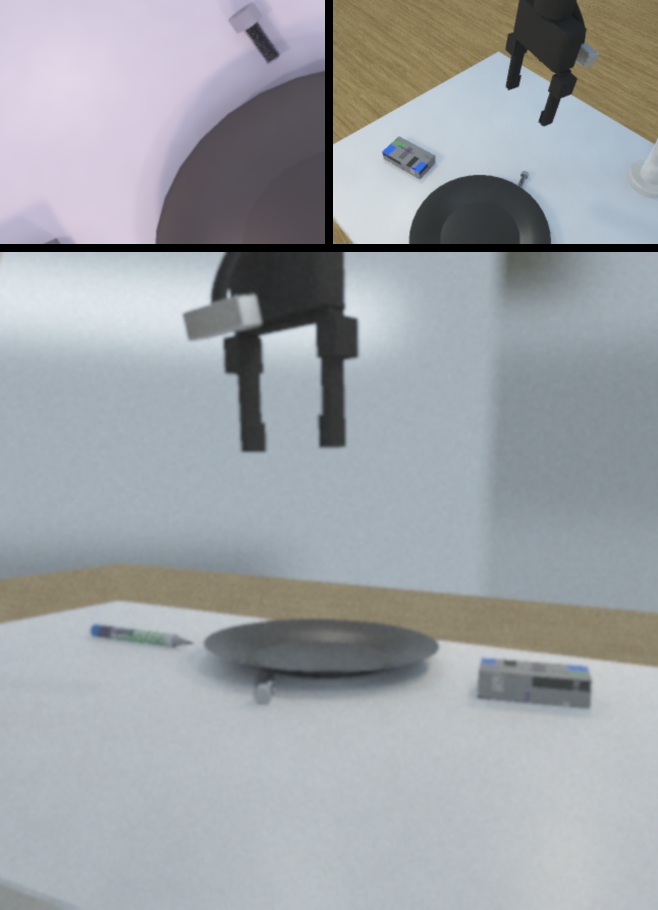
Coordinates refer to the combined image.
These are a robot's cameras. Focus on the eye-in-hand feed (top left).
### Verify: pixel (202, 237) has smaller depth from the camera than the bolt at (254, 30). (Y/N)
N

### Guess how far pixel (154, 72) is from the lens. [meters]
0.320 m

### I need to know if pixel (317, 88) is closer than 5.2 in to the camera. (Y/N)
N

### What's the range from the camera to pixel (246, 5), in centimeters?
29.7 cm

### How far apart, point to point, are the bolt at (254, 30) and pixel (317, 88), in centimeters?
4.8 cm

